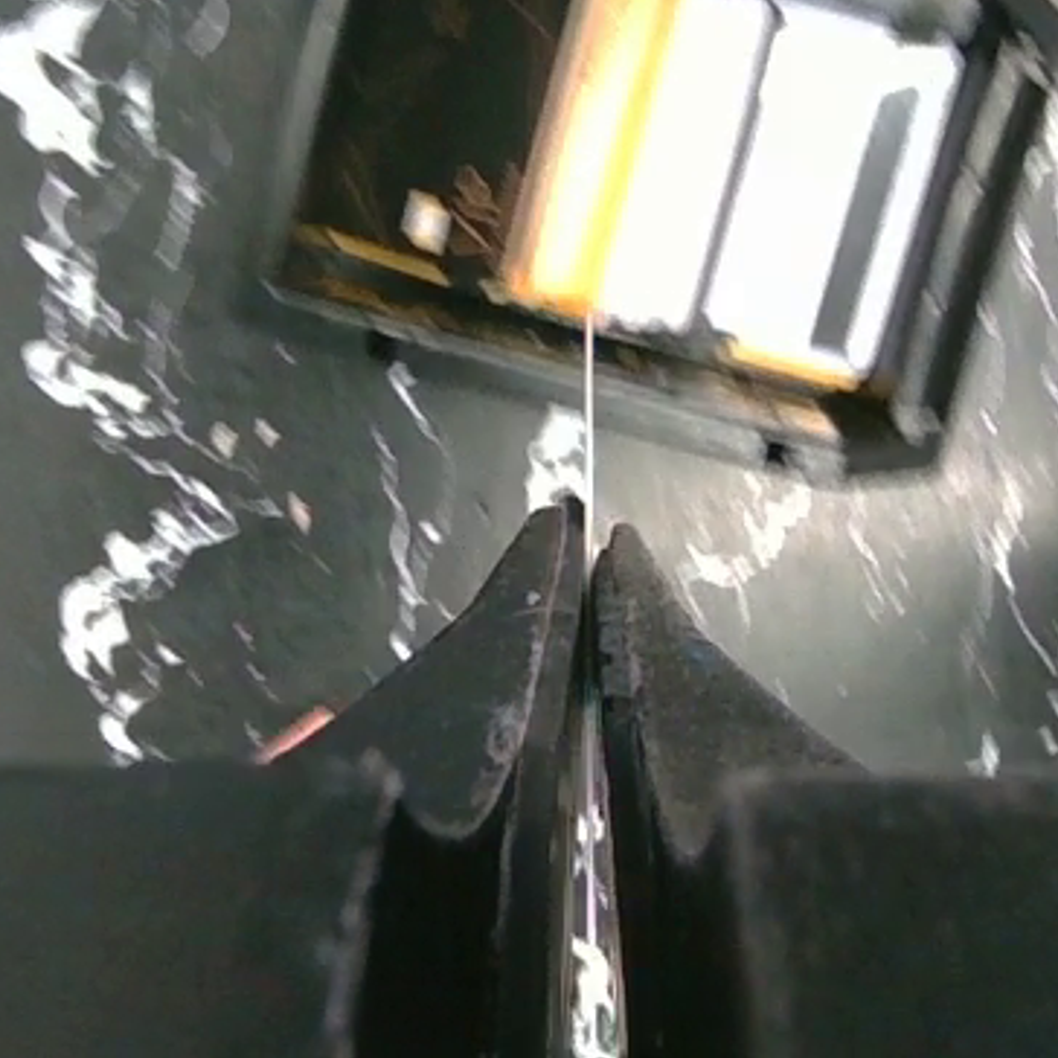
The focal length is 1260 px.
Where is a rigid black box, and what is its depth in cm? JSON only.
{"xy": [385, 45], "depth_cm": 30.7}
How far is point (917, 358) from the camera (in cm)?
32.6
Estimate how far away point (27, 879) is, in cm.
3.1
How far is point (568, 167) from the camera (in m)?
0.320
